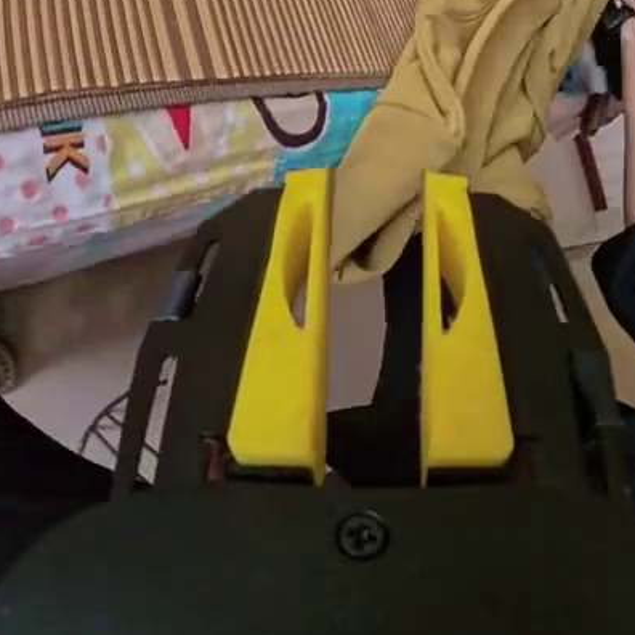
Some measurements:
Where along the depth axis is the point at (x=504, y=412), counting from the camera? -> roughly 7.2 centimetres
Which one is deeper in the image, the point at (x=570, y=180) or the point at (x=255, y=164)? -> the point at (x=570, y=180)
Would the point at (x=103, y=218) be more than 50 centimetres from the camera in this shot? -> no
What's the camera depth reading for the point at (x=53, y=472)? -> roughly 29.1 centimetres
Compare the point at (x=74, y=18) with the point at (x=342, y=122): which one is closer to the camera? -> the point at (x=74, y=18)
